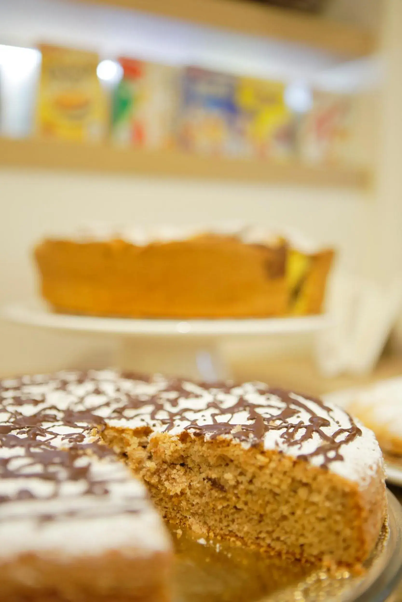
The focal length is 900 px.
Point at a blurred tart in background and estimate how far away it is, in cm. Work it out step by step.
Pixel: (184, 273)
Edges: (39, 271), (326, 276)
Size in the image = √((326 − 39)² + (276 − 271)²) = 287 px
Real size ≈ 25.0 cm
Depth = focal length × real size ÷ size in the image = 900 × 25.0 ÷ 287 = 78.4 cm
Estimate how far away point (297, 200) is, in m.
1.135
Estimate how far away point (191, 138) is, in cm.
103.5
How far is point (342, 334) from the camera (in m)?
1.014
